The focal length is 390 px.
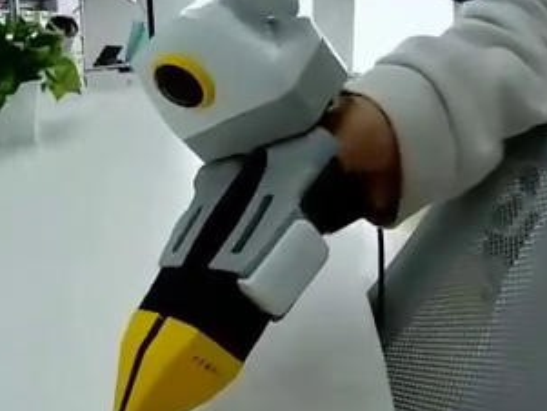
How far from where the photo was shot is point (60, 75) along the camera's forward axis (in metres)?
0.64

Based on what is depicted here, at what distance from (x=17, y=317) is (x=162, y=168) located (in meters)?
0.34

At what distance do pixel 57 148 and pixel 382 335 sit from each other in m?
0.60

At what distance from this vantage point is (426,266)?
277 mm

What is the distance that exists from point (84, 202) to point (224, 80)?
0.32m

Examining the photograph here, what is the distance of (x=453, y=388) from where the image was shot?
8.07 inches

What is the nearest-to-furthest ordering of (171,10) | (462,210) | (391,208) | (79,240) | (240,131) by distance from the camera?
(240,131) → (391,208) → (462,210) → (79,240) → (171,10)

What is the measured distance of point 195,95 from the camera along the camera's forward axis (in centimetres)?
15.1

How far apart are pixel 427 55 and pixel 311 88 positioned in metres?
0.12

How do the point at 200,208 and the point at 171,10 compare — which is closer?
the point at 200,208

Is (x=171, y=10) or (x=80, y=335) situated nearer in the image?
(x=80, y=335)

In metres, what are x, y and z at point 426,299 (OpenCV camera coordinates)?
(0.117, 0.061, 0.265)

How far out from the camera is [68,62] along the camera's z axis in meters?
0.70

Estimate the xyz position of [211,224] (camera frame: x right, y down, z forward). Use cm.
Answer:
(-2.6, 0.8, 16.4)

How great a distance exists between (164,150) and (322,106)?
1.656 ft

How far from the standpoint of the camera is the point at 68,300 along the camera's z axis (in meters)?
0.23

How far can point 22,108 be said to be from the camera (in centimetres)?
64.7

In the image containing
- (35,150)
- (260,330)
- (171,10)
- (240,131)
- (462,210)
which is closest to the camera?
(260,330)

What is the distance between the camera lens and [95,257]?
28.9cm

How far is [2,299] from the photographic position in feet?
0.72

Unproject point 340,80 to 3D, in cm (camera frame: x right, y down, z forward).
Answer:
(3.1, -5.4, 15.9)

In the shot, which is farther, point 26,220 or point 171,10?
point 171,10

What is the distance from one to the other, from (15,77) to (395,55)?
69.0cm
